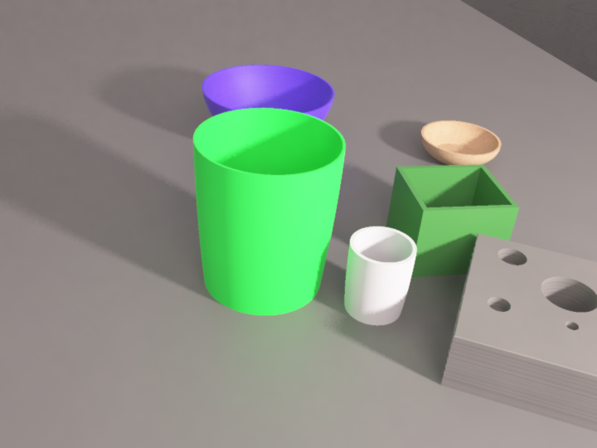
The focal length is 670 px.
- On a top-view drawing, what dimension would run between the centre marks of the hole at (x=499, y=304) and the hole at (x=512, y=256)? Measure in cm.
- approx. 6 centimeters
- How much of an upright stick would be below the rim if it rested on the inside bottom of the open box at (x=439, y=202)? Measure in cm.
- approx. 6 centimeters
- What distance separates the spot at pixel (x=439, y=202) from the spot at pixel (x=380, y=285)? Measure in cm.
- approx. 15 centimeters
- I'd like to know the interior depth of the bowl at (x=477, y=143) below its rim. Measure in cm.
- approx. 2 centimeters
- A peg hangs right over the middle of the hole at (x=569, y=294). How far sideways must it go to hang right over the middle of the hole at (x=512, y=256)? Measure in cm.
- approx. 5 centimeters
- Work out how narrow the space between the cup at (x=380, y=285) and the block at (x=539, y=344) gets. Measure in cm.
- approx. 4 centimeters
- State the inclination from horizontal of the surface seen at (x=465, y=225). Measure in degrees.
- approx. 90°
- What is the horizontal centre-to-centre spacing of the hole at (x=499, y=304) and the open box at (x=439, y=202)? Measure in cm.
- approx. 12 centimeters
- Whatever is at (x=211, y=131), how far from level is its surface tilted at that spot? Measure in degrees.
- approx. 89°
